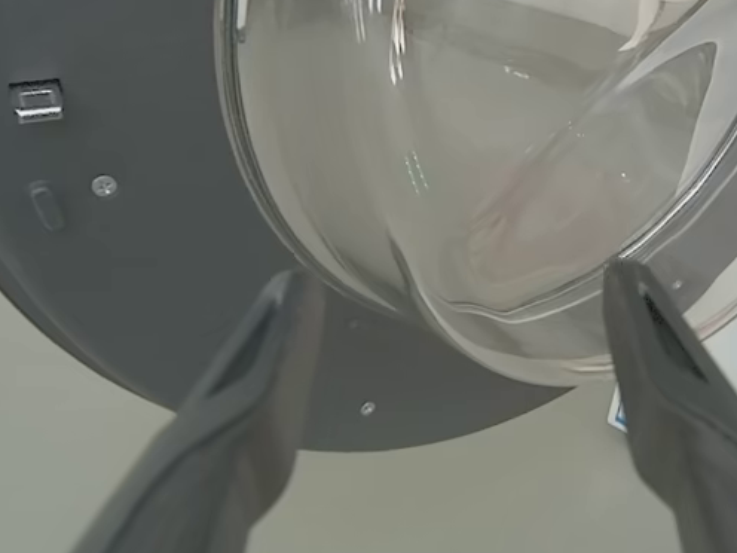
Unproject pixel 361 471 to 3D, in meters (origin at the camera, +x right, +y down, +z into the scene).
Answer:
(-0.003, 0.165, 0.658)

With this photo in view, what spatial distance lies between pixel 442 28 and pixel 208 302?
0.361 feet

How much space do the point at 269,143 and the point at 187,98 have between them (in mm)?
26

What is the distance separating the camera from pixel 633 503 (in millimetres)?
628

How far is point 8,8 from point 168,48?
0.122 feet

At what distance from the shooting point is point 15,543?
601 millimetres

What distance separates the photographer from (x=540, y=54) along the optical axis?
0.22 metres

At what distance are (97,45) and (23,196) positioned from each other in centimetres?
4.2

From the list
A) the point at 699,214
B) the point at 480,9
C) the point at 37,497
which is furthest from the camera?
the point at 37,497

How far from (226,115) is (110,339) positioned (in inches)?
2.91

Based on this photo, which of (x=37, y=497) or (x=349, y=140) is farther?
(x=37, y=497)

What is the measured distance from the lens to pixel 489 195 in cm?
22.8

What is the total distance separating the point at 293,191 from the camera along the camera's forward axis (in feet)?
0.73

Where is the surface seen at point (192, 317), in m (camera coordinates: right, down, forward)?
(-0.053, 0.012, 0.237)

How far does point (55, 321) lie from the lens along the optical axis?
0.719 ft

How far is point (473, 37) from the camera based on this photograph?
8.04 inches

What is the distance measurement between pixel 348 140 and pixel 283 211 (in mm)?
32

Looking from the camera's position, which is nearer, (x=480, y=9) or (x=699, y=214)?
(x=480, y=9)

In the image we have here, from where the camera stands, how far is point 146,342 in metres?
0.23

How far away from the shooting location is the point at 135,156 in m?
0.20

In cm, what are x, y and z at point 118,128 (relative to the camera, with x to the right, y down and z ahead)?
(-6.5, -3.9, 19.7)

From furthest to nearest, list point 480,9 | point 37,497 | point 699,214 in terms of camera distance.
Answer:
point 37,497 > point 699,214 > point 480,9
